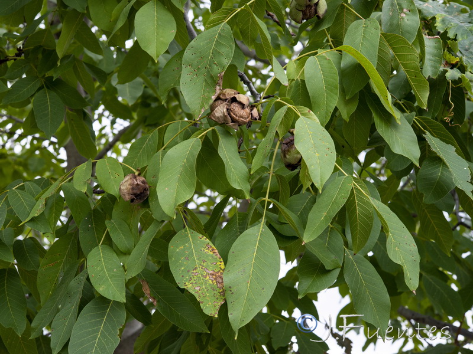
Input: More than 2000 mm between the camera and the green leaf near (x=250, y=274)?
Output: no
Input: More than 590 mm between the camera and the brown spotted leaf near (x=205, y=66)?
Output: yes
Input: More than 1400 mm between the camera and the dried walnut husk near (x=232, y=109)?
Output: no
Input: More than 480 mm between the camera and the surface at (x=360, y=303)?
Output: yes
